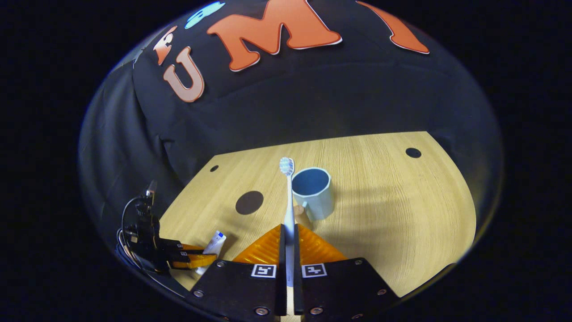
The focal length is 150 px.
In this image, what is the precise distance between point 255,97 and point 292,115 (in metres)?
0.156

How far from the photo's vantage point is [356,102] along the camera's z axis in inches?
14.65

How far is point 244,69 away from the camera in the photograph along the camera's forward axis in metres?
0.361

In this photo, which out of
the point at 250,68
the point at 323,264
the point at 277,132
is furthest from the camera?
the point at 277,132

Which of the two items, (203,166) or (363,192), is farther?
(203,166)

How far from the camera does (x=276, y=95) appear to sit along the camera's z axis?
432mm

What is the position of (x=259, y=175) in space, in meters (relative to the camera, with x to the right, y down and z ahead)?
(-0.099, 0.041, 0.505)

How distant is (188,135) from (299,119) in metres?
0.708

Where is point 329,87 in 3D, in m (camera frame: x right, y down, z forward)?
(0.128, -0.263, 0.361)

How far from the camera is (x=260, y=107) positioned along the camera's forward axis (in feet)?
1.593

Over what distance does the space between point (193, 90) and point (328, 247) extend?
2.446 feet

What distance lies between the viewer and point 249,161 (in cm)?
61.6

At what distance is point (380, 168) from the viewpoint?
33.7 centimetres

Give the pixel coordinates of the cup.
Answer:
(313,192)

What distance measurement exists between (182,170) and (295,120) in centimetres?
86.7

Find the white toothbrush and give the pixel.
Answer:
[288,197]

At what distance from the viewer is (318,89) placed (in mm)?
376

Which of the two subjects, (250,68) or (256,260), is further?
(250,68)

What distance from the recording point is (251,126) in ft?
1.907

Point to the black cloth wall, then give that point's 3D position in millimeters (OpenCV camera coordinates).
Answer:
(313, 98), at (84, -241, 406)
